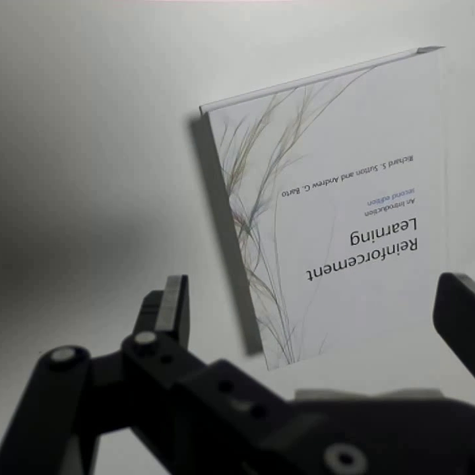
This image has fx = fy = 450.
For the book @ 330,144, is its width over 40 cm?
No
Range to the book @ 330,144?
33.6 cm
